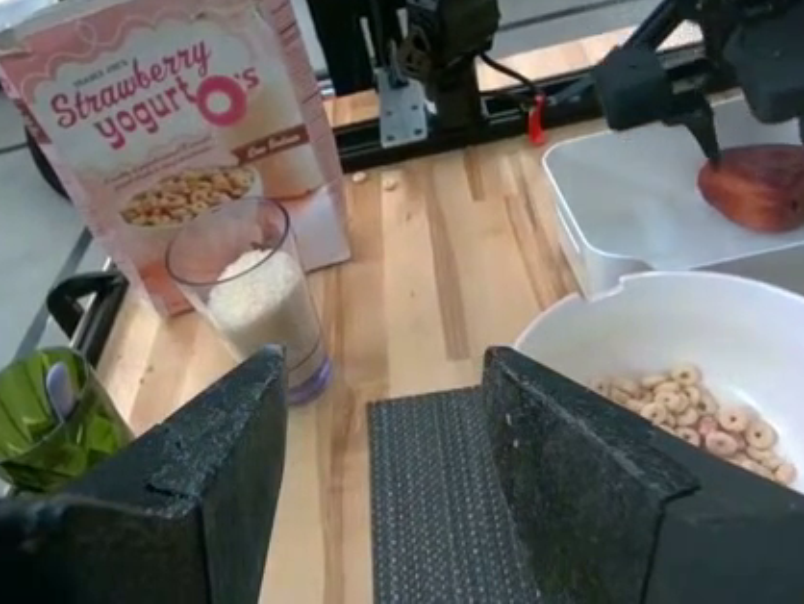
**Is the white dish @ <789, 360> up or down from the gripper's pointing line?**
Down.

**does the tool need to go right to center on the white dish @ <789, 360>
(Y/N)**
Y.

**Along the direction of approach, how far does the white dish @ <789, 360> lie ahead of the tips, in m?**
Approximately 0.194 meters.

